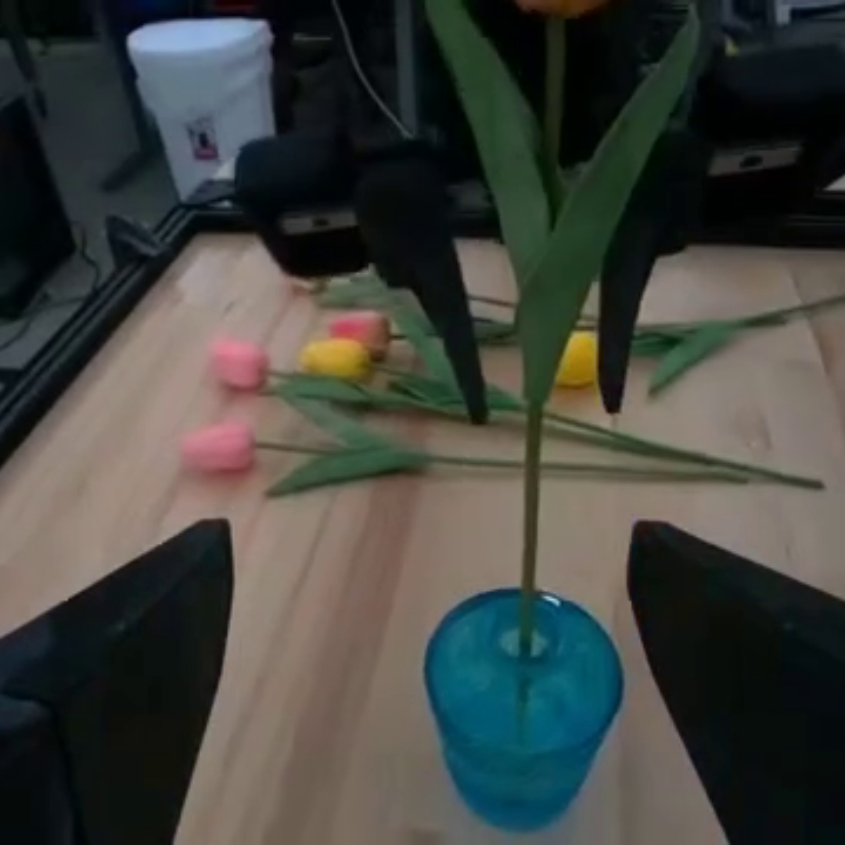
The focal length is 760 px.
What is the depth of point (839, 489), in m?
0.426
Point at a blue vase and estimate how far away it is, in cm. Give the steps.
Position in the image: (522, 707)
Edge pixels: (426, 664), (599, 745)
Apparent span = √((599 − 426)² + (745 − 664)²) = 191 px
True span ≈ 6.6 cm
Distance from the camera = focal length × true span ÷ apparent span = 760 × 6.6 ÷ 191 = 26.3 cm
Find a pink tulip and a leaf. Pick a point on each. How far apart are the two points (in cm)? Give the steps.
Pink tulip: pixel (219, 444), depth ≈ 46.4 cm
Leaf: pixel (355, 465), depth ≈ 46.5 cm
Gap in the image plane ≈ 8.4 cm
Depth gap = 46.5 − 46.4 = 0.1 cm
Distance = √(gap in the image plane² + depth gap²) = √(8.4² + 0.1²) = 8.4 cm
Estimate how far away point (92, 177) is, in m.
3.088
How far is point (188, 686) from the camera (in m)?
0.087
